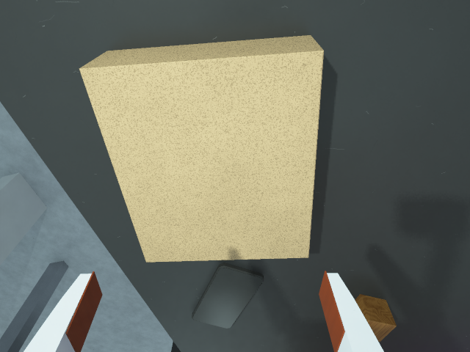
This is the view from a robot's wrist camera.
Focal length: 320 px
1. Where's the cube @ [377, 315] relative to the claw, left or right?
In the photo, the cube @ [377, 315] is found to the right of the gripper.
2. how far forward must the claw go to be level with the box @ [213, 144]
The remaining forward travel before the fingers are even with the box @ [213, 144] is 14.8 centimetres.
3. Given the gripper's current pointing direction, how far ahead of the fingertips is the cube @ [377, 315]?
The approach depth from the fingertips to the cube @ [377, 315] is about 16.5 centimetres.
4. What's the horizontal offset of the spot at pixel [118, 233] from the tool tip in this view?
Measured sideways from the fingers, the position of the spot at pixel [118, 233] is 14.1 centimetres left.
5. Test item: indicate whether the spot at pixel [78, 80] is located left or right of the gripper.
Aligning the TCP with the spot at pixel [78, 80] requires a shift to the left.
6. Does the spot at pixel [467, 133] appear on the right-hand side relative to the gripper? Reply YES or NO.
YES
